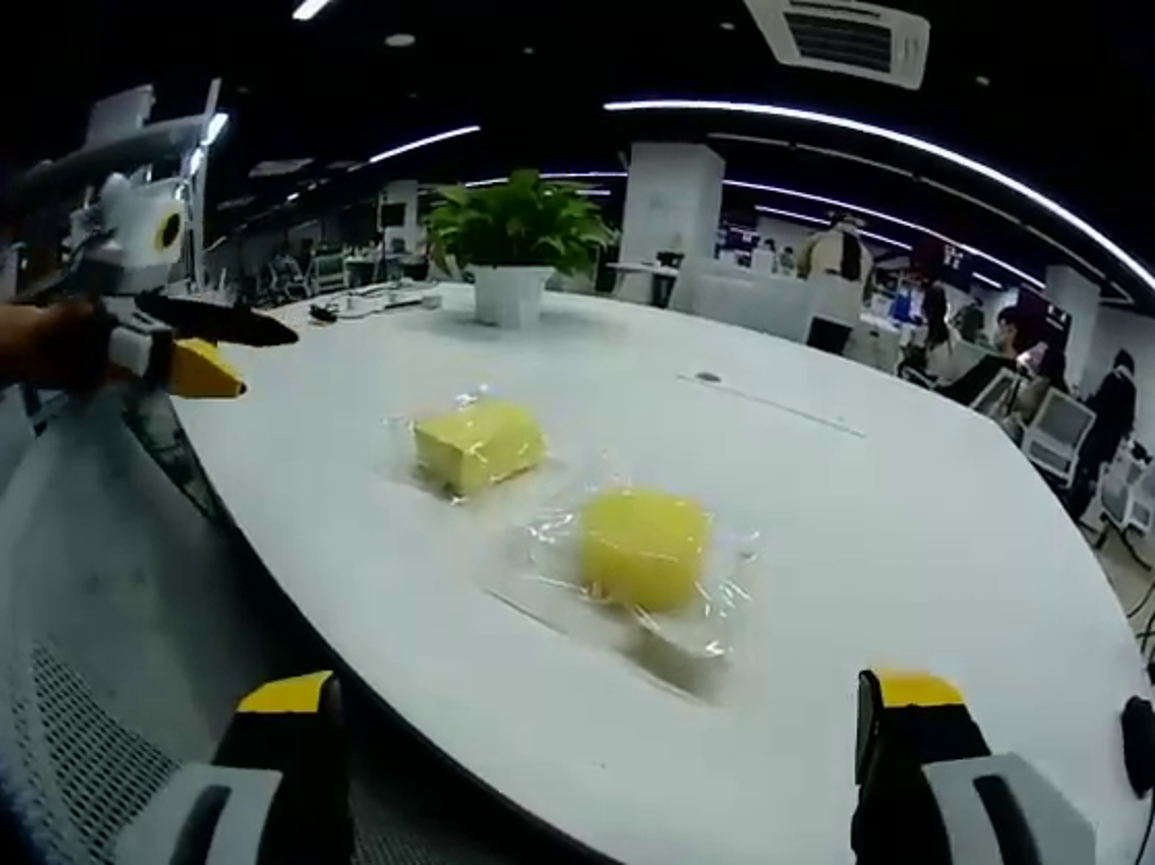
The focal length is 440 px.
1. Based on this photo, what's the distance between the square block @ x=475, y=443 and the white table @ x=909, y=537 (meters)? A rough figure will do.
0.38 metres
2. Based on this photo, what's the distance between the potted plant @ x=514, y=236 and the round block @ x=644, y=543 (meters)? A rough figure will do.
0.70 metres
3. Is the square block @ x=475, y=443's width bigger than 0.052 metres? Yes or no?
yes
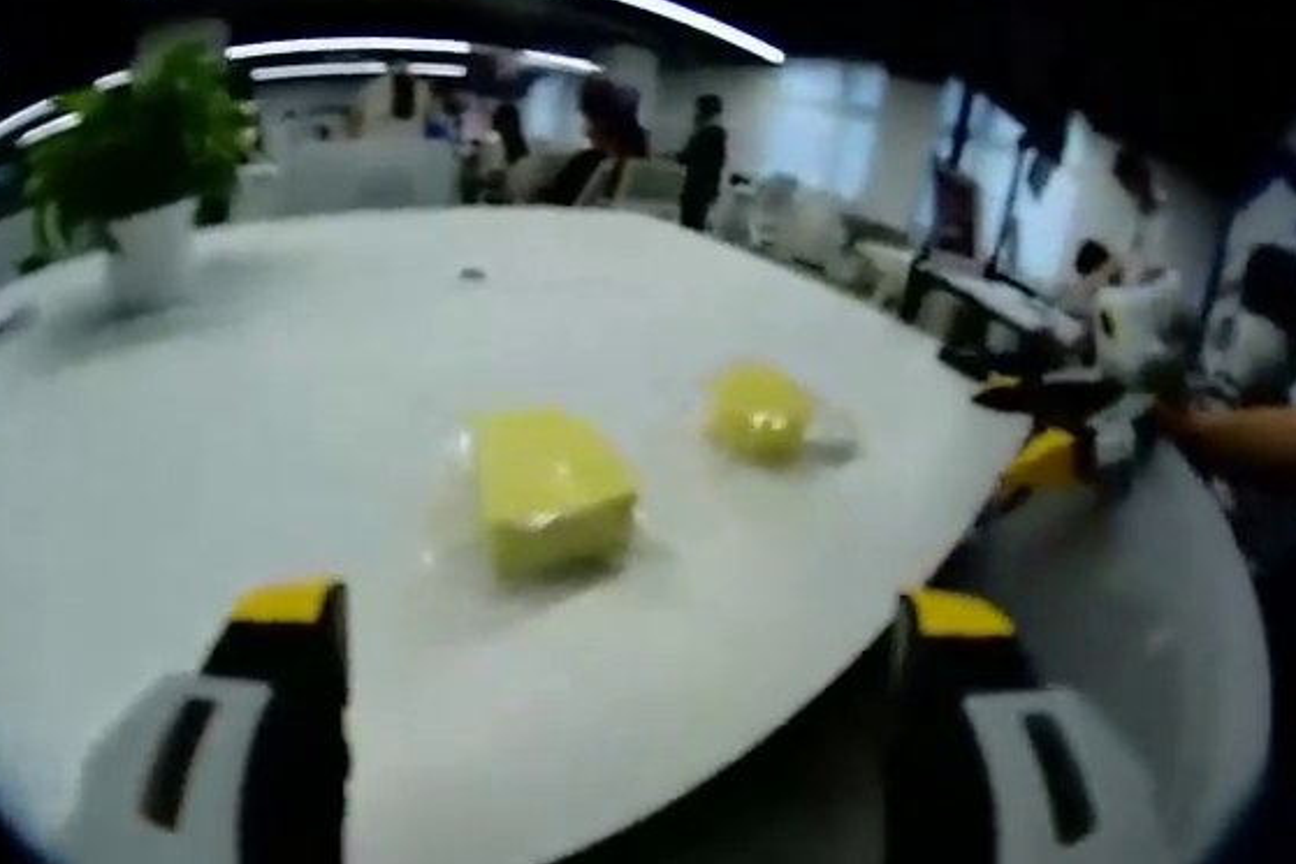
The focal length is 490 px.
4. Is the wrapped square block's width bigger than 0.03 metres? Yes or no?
yes
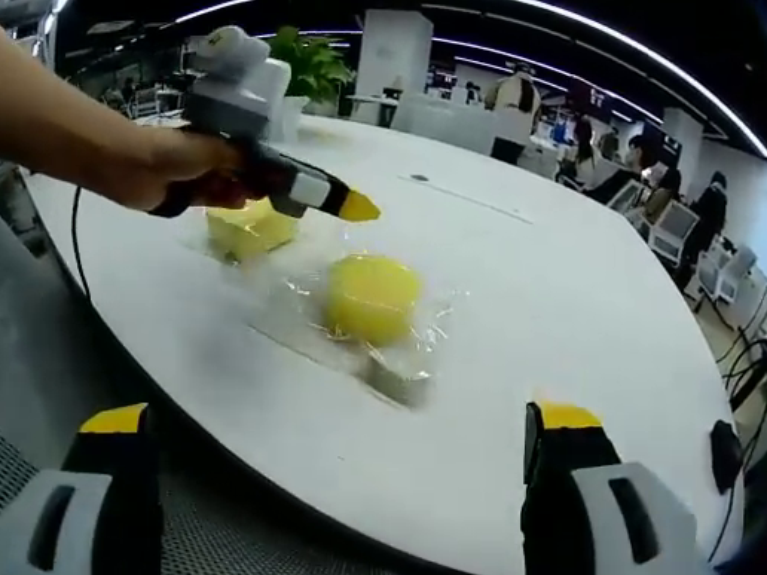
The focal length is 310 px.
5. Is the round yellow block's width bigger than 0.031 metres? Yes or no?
yes
